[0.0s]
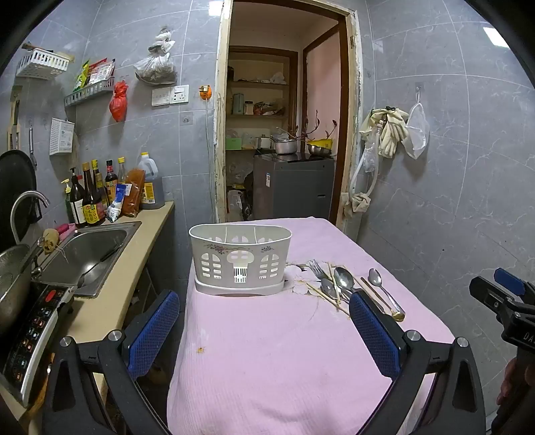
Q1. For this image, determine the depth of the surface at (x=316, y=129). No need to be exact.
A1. 163 cm

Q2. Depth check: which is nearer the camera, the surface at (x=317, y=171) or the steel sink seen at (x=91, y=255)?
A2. the steel sink seen at (x=91, y=255)

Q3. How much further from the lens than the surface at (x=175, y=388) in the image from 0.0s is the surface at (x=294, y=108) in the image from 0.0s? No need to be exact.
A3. 168 cm

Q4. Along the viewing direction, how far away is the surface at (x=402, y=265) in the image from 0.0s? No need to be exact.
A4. 86 cm

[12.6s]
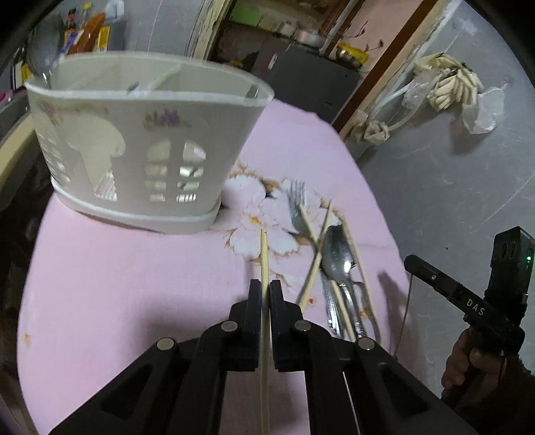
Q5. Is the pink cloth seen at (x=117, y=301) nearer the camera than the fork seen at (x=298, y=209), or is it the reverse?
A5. the pink cloth

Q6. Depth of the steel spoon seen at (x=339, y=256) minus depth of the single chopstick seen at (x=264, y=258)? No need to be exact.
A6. 5 cm

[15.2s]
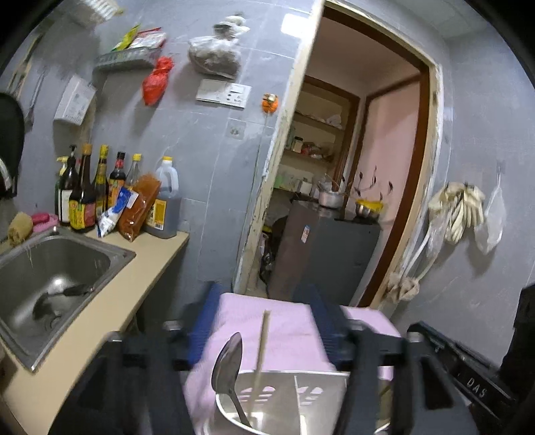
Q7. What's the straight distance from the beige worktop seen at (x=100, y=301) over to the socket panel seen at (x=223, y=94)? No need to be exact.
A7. 67 cm

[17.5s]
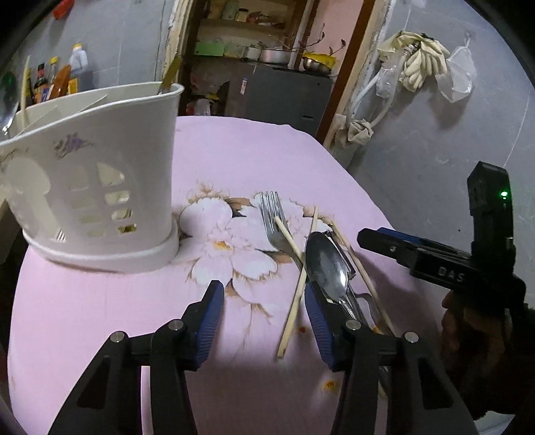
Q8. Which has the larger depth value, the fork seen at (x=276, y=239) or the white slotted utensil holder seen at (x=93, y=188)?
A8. the fork

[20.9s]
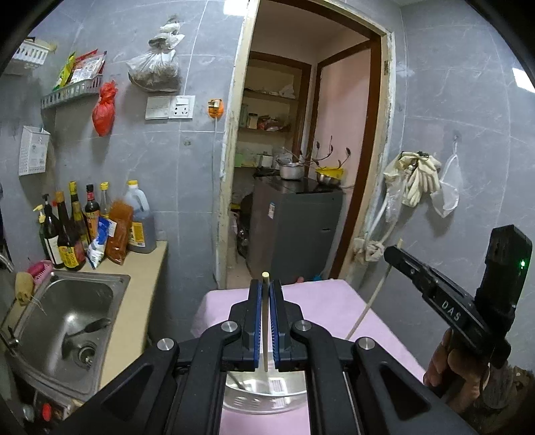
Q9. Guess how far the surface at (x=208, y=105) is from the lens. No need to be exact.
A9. 58 cm

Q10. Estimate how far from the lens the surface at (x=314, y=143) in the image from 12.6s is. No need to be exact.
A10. 35 cm

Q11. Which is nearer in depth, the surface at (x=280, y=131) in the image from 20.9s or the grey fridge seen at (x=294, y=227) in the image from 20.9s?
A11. the grey fridge seen at (x=294, y=227) in the image from 20.9s

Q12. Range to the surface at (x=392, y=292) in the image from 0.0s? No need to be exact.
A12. 39 cm

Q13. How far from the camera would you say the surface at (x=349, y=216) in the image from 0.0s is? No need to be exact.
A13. 110 cm

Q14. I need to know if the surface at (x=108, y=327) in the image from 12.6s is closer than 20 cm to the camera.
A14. yes

